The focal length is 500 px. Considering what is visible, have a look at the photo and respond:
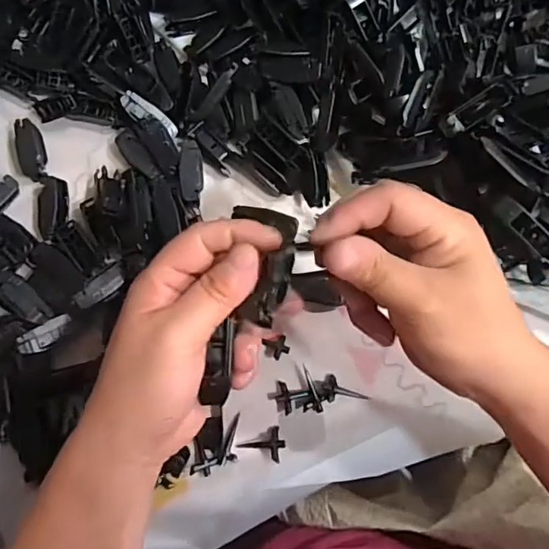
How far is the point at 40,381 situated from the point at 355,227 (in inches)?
9.75

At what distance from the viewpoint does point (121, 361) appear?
22.7 cm

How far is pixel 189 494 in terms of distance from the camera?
1.137 ft

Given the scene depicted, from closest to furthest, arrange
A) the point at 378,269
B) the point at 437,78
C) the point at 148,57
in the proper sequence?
the point at 378,269, the point at 437,78, the point at 148,57

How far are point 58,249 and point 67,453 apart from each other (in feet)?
0.560

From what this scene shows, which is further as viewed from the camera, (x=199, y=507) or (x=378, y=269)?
(x=199, y=507)

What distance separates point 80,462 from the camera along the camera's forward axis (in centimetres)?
23.5

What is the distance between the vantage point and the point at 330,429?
1.202 feet

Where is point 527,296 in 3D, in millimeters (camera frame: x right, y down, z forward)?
(170, 12, 356)

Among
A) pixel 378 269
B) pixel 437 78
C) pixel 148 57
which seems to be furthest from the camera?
pixel 148 57

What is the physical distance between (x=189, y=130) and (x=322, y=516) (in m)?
0.300

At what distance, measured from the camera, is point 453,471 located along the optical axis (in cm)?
42.7

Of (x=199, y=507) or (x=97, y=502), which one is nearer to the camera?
(x=97, y=502)

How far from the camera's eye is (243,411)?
367mm

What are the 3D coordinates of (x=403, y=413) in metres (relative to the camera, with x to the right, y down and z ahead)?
(0.086, 0.090, 0.364)

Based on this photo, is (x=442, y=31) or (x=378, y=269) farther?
(x=442, y=31)

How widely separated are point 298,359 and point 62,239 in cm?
19.1

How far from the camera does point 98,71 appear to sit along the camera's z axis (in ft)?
1.205

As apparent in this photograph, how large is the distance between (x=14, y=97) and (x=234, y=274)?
0.280 m

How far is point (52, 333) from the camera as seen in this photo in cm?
34.3

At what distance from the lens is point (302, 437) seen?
362 millimetres

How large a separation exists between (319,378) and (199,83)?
235 millimetres

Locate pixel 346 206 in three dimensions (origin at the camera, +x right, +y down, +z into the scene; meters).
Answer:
(0.031, -0.031, 0.220)
